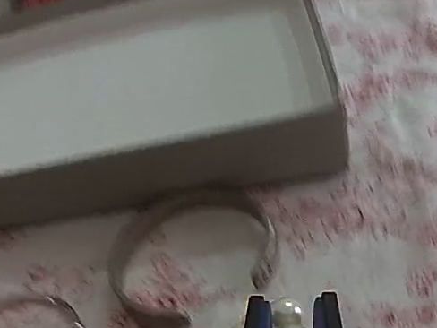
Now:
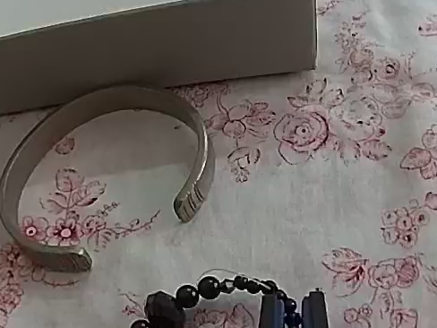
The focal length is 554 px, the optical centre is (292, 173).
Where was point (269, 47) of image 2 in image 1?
[312, 154]
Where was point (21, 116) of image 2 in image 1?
[113, 214]
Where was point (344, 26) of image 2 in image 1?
[369, 132]
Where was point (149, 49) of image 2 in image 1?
[221, 161]
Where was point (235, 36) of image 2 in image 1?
[287, 148]
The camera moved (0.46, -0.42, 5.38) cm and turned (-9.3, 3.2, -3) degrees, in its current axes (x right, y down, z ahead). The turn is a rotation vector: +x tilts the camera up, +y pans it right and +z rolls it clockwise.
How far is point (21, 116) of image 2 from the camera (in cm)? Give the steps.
Match in image 1: (113, 214)
Lens distortion: too large to triangulate
Depth by eye ≈ 18.3 cm
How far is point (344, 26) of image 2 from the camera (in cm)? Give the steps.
Match in image 1: (369, 132)
Lens distortion: too large to triangulate
Depth by eye ≈ 20.3 cm
